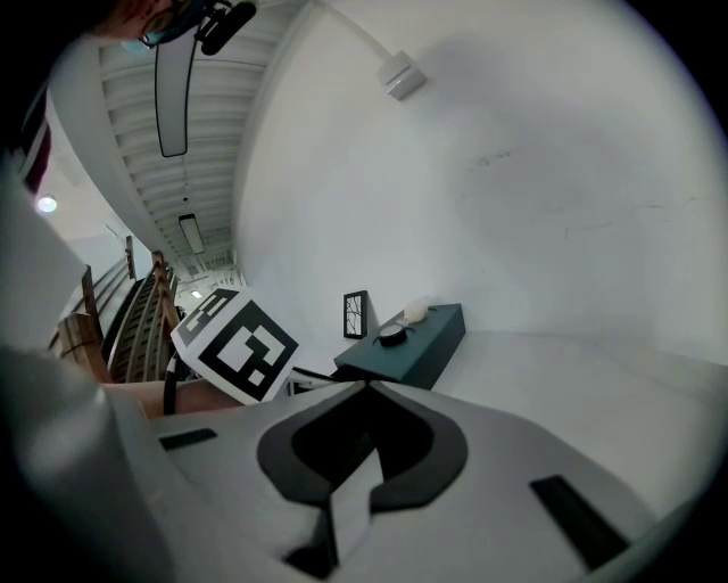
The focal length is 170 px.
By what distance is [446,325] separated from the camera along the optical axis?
0.900 ft

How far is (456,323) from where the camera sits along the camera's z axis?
0.305 m

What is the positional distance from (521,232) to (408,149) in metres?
0.273

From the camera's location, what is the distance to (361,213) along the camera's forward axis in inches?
17.42

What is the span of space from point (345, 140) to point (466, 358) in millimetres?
607

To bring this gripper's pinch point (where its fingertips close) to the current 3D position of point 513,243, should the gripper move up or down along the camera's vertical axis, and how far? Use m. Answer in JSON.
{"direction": "up", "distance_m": 0.144}

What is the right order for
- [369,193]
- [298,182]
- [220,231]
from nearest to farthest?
[369,193] → [298,182] → [220,231]

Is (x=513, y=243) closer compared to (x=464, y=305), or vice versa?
(x=513, y=243)

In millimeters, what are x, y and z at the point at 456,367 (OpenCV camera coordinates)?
(153, 117, 258)

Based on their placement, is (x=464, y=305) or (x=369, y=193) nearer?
(x=464, y=305)

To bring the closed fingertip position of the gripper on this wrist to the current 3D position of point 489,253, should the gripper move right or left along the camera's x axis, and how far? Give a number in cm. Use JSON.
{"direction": "right", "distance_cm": 22.9}

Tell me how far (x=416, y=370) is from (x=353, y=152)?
52.8 cm

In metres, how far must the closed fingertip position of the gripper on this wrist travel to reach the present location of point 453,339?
0.251

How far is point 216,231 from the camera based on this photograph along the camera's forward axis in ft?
7.966

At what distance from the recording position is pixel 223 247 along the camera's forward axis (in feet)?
8.710

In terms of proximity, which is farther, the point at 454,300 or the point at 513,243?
the point at 454,300

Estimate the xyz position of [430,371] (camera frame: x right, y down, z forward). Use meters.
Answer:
(0.095, 0.108, 0.232)

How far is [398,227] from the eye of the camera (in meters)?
0.380

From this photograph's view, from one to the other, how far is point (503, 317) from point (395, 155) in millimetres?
403

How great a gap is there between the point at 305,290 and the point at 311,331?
278mm

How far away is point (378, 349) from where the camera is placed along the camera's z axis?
11.05 inches

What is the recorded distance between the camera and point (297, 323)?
1.154 meters

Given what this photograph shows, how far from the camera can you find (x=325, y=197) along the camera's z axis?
518 mm

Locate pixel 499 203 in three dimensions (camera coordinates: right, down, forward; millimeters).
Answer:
(224, -157, 222)

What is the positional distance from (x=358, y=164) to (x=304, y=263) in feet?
1.672

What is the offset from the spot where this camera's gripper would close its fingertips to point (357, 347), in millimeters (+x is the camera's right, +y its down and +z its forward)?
(-7, 39, 203)

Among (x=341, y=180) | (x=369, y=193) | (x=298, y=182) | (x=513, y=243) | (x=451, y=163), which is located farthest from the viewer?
(x=298, y=182)
